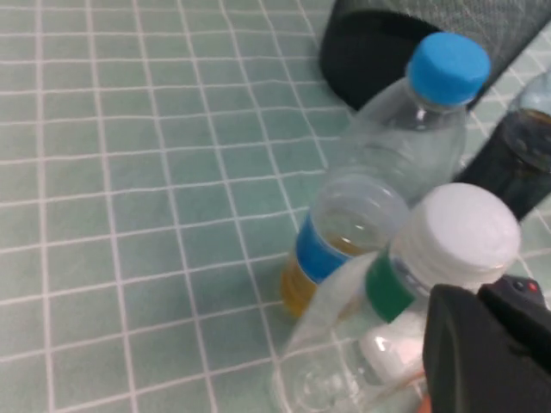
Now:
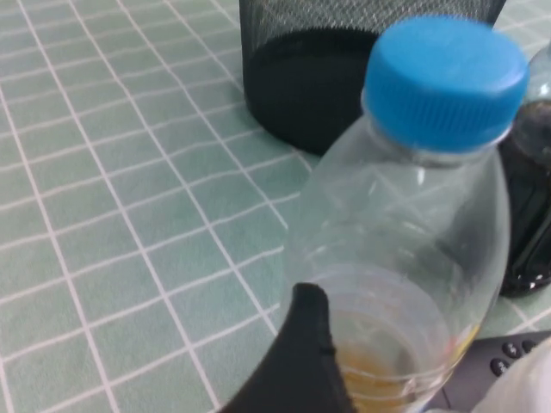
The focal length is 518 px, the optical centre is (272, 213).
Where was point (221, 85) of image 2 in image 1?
[303, 39]
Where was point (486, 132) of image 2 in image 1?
[460, 98]
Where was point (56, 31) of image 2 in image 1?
out of view
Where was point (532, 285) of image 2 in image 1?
hidden
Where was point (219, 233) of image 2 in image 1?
[274, 150]
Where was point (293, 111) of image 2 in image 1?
[354, 75]
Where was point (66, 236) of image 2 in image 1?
[164, 120]
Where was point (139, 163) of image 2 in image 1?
[226, 82]
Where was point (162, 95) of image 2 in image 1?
[254, 34]
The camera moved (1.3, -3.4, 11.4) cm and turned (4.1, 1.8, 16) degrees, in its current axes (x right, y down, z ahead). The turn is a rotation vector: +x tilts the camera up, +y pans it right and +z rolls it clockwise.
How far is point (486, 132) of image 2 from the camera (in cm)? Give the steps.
Match in image 1: (460, 98)
Lens distortion: small
Corrected for the turn = (460, 98) rotated by (-4.1, -1.8, -16) degrees = (406, 93)
Shift in x = 406 - 486 = -80 px
Pixels from centre = 406 - 272 = 134 px
Depth = (focal length * move right - pixels from centre * move ahead) / shift = (518 * 1.3 - 134 * 11.4) / (-80) = (673.4 - 1527.6) / (-80) = -854.2 / (-80) = 10.7 cm
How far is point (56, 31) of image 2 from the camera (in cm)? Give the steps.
Match in image 1: out of view, so can't triangulate
Estimated depth: about 52.8 cm
